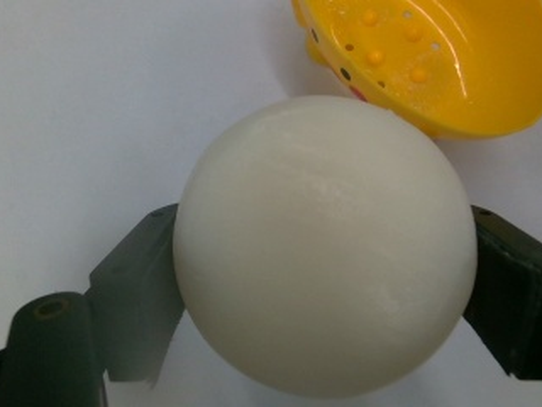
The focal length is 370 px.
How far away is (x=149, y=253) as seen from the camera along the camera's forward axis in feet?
0.24

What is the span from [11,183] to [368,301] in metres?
0.21

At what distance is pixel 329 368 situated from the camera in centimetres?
6.9

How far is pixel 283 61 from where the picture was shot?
0.20m

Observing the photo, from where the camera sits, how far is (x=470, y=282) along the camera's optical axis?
0.07m

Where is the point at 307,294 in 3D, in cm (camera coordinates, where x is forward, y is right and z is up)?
(6.8, 0.7, -1.7)

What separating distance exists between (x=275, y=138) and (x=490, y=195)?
0.14 m

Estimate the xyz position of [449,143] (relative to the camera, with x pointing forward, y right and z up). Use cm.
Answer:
(17.7, 8.8, 2.9)

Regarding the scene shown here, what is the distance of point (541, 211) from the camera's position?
0.16 m

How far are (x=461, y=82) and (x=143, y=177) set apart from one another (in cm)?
16.1

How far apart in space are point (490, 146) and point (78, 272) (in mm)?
211

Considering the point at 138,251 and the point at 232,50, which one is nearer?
the point at 138,251

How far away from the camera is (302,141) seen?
0.07 meters

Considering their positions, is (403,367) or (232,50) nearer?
(403,367)

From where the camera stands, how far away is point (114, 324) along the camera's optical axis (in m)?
0.07

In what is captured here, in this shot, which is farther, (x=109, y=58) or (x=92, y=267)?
(x=109, y=58)

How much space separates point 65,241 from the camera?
0.19 m

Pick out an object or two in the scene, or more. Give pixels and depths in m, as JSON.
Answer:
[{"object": "ball", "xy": [324, 246], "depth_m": 0.067}]
